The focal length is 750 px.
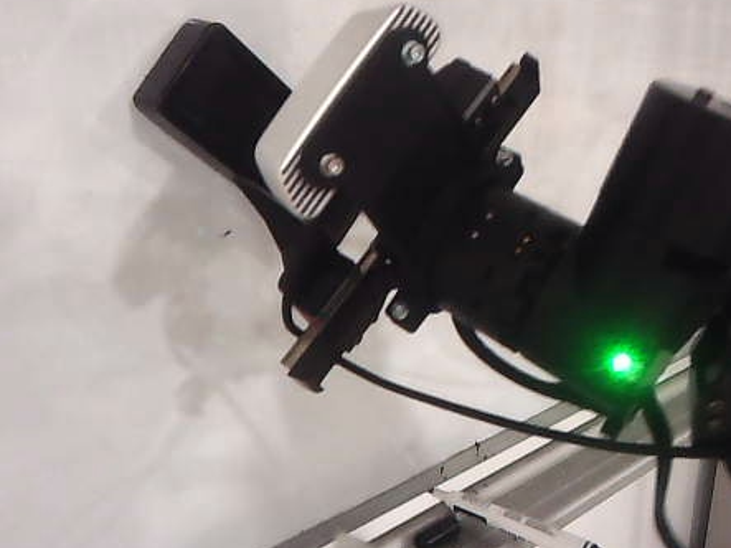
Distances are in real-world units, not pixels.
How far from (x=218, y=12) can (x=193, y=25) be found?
1.8cm

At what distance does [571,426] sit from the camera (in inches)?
24.97

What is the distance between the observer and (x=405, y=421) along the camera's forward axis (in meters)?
0.52

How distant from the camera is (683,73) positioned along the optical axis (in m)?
0.59

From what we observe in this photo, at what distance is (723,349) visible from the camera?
249 millimetres

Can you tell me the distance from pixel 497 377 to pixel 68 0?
38.4 cm

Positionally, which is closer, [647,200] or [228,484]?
[647,200]

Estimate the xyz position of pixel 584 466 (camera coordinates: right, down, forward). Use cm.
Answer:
(17.6, 15.4, 59.4)

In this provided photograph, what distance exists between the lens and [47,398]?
36.2cm

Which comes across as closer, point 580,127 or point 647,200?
point 647,200

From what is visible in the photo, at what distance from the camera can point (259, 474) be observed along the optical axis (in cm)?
45.4

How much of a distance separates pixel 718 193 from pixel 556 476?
405 mm

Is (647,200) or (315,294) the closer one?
(647,200)

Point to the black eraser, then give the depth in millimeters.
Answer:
(210, 89), 340 millimeters

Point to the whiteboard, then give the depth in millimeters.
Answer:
(18,380), 352 millimeters

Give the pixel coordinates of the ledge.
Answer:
(515, 486)

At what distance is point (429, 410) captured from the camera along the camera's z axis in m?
0.53

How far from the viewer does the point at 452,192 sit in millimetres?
277

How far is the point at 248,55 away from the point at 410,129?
0.424 ft

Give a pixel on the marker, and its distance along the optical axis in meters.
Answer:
[515, 524], 0.498 meters

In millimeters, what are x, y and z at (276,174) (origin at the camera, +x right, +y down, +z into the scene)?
(-27, -30, 228)
